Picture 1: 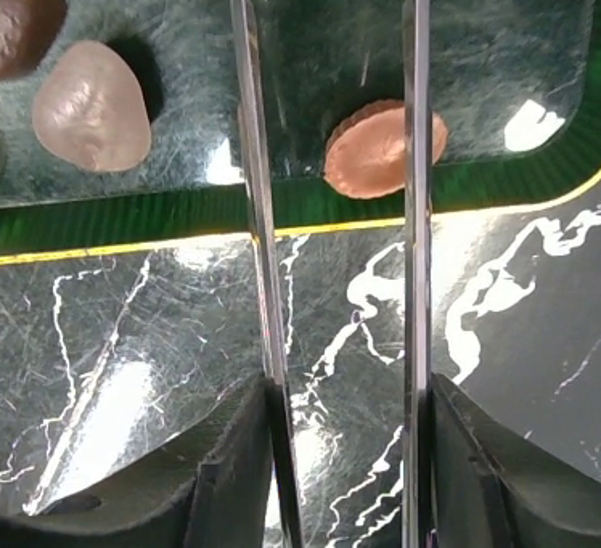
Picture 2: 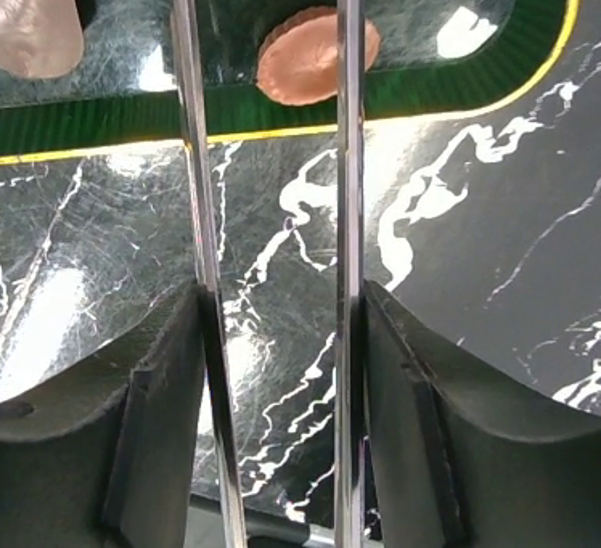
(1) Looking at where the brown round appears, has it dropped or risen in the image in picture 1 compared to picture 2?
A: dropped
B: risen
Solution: A
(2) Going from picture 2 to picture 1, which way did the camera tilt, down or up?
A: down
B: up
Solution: B
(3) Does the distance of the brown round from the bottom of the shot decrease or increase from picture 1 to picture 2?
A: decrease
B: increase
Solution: B
